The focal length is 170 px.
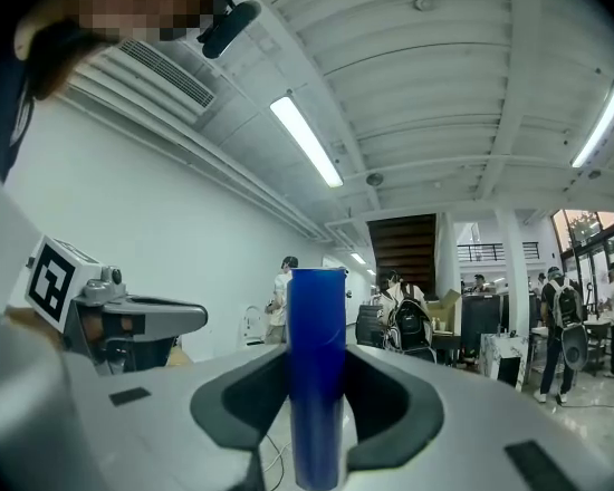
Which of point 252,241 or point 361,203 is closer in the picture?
point 252,241

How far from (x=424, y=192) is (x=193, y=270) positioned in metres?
3.491

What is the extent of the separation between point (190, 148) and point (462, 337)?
4.243 meters

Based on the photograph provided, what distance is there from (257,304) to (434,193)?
3.311 meters

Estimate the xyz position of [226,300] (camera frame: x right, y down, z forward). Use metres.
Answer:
(-1.106, 0.731, 2.090)

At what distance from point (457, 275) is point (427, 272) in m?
1.612

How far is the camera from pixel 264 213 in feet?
9.479

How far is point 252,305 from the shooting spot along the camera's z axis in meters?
2.408

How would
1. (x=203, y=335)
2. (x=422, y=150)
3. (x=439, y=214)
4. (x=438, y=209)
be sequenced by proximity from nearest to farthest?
1. (x=203, y=335)
2. (x=422, y=150)
3. (x=438, y=209)
4. (x=439, y=214)

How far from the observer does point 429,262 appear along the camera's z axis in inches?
126.62

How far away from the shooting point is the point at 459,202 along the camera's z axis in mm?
1977

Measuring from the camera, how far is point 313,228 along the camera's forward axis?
321.1 cm

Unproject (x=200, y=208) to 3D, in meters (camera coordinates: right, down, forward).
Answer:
(-1.380, -0.506, 1.992)

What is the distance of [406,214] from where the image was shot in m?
2.589

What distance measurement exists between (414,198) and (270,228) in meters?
2.496

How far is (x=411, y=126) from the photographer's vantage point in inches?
56.31

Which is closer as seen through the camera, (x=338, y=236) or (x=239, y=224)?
(x=239, y=224)

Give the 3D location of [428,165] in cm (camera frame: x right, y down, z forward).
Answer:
(158.0, -109.7, 184.7)

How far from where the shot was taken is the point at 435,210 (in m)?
2.297

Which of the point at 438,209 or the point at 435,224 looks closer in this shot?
the point at 438,209

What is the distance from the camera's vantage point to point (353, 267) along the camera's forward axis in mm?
5086

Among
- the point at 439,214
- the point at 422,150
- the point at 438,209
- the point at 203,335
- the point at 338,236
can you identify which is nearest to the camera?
the point at 203,335

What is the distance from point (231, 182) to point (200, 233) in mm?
891
